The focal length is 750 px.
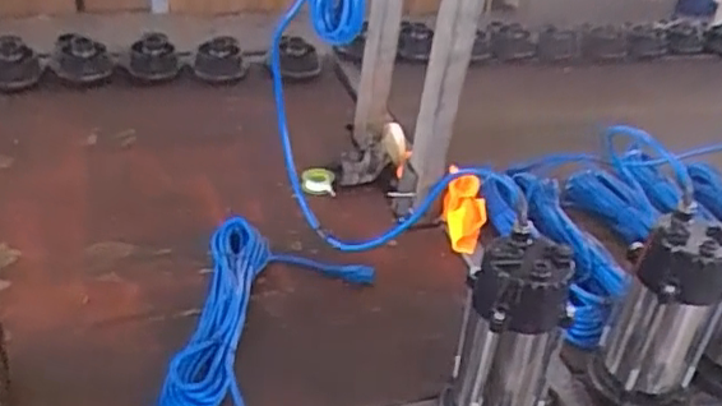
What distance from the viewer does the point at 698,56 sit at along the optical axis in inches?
73.15

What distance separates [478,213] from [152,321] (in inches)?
19.98

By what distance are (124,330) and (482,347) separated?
461 millimetres

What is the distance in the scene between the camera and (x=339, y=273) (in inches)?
41.42

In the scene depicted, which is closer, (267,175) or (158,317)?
(158,317)

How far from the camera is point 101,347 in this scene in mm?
912

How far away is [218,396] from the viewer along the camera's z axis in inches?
31.28

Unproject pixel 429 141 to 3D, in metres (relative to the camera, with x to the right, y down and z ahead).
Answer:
(0.104, -0.094, 1.141)

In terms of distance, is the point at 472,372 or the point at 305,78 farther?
the point at 305,78

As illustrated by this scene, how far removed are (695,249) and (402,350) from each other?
0.38 m

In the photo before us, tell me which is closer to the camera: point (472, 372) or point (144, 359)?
point (472, 372)

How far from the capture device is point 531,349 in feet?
2.41

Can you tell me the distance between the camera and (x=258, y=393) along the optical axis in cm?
94.9

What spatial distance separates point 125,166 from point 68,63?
0.21 meters

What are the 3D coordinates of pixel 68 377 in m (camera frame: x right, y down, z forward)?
(-0.336, 0.200, 0.873)

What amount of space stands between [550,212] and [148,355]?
0.59 meters

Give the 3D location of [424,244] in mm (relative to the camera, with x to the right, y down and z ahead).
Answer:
(95, 63, 1131)

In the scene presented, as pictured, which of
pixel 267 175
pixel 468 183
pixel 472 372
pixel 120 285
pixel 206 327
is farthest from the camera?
pixel 267 175

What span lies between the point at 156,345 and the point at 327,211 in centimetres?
38.7

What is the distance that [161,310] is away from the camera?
0.96 metres

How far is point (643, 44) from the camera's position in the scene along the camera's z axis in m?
1.80

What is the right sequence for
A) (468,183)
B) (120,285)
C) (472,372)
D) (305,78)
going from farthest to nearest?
(305,78), (468,183), (120,285), (472,372)

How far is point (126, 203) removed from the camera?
1461 millimetres
